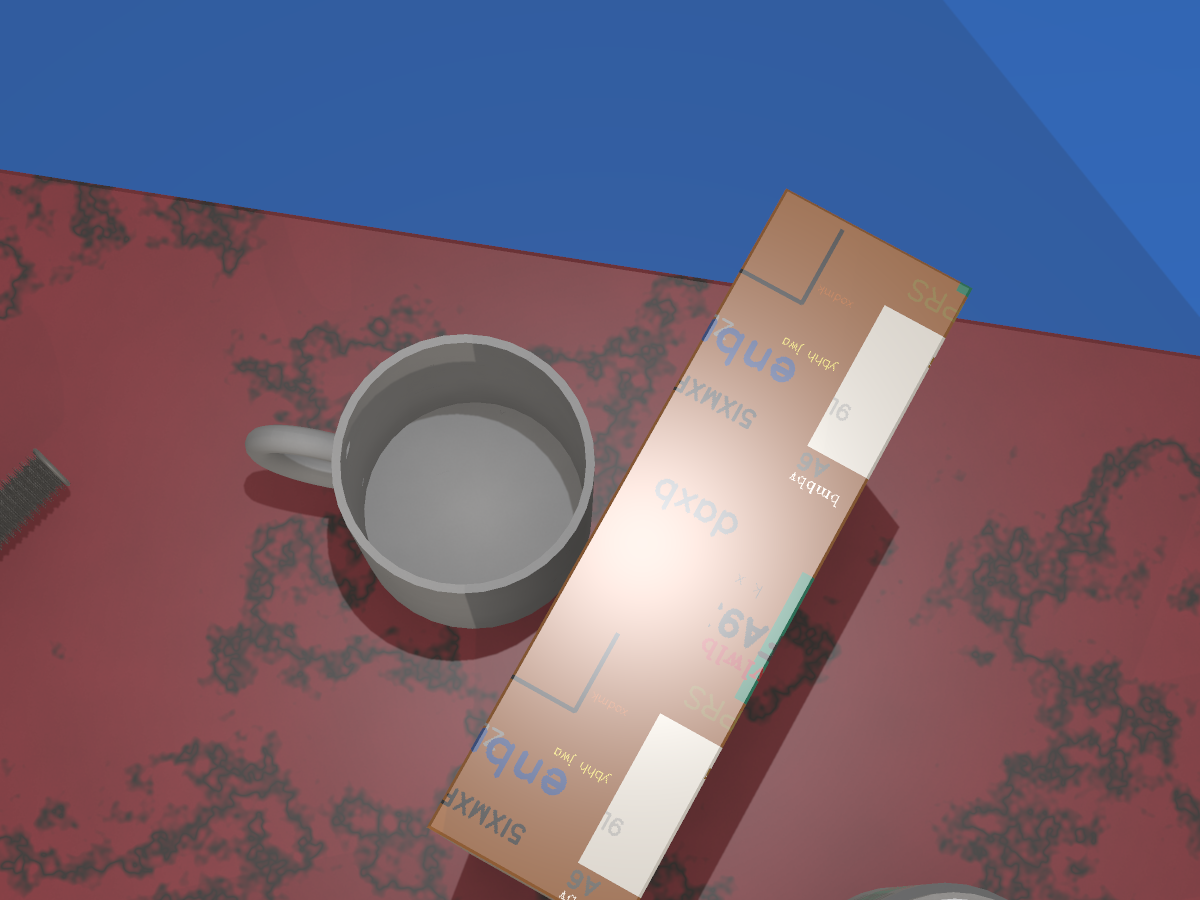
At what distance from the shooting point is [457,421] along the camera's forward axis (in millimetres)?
973

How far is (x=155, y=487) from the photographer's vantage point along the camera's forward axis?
3.184ft

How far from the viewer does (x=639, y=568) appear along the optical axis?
0.676 meters

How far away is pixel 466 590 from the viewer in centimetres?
85.7

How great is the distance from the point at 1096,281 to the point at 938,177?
124 mm

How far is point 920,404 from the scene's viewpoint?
38.58 inches

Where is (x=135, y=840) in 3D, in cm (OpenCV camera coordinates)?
(-17.3, 14.5, 94.7)

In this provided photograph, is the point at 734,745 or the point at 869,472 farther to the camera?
the point at 734,745

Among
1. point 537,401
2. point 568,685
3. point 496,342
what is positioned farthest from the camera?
point 537,401

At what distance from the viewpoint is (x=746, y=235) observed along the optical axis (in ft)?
5.486

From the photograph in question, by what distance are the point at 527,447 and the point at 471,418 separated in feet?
0.079

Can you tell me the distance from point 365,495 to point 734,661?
0.321 meters

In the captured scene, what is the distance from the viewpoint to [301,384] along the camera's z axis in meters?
0.978

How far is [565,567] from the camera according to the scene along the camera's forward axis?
0.917 meters

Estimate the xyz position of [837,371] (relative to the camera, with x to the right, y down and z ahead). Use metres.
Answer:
(0.064, -0.021, 0.687)

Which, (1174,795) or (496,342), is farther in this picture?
(1174,795)

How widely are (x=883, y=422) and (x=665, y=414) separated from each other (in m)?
0.059
